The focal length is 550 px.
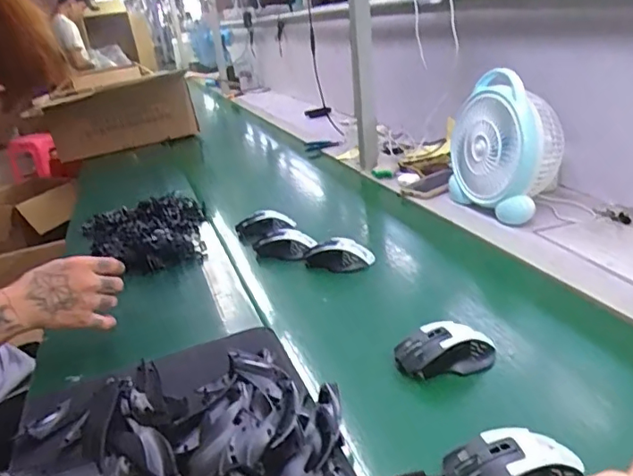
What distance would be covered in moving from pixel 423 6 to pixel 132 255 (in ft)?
3.097

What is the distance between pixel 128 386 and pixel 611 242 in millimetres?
773

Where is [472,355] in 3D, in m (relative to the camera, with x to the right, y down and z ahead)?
(0.176, 0.133, 0.614)

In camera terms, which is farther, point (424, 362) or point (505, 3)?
point (505, 3)

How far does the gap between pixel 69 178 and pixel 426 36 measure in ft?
6.449

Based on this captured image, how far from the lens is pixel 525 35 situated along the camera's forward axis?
3.787 feet

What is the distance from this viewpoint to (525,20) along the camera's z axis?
113.1 cm

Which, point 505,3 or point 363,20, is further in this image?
point 363,20

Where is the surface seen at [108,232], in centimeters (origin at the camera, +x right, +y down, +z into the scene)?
(-44.8, -1.3, 117.5)

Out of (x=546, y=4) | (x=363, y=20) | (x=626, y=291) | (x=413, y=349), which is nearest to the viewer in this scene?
(x=413, y=349)

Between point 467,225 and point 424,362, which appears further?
point 467,225

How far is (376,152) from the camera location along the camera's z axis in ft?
4.584

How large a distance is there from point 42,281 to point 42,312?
0.122 feet

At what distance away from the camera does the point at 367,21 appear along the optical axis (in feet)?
4.374

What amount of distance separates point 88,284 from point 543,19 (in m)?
0.984

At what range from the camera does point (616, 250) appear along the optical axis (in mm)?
879

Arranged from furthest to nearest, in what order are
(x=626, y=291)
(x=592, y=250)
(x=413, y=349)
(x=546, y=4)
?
(x=546, y=4) > (x=592, y=250) > (x=626, y=291) > (x=413, y=349)

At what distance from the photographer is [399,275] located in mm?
931

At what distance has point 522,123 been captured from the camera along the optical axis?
93.6 cm

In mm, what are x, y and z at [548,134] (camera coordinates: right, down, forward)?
(398, -177, 936)

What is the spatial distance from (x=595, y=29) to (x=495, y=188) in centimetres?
35.7

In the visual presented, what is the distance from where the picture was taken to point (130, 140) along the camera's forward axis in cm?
204.6

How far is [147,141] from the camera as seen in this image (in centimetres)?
203.9
